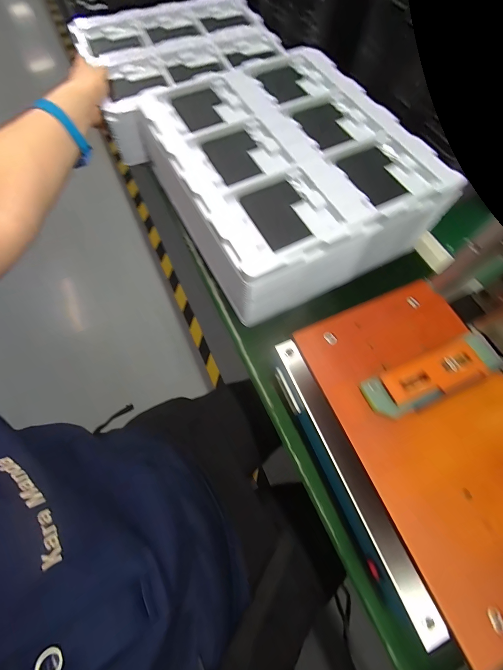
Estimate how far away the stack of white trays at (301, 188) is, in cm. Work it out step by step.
Opposite edges: (226, 295), (465, 177)
Physical span ~ 37.8 cm
Span in the image = sqrt((465 - 226)**2 + (295 - 177)**2) = 267 px
Focal length ~ 280 px
Depth = focal length * physical span / span in the image = 280 * 37.8 / 267 = 39.6 cm
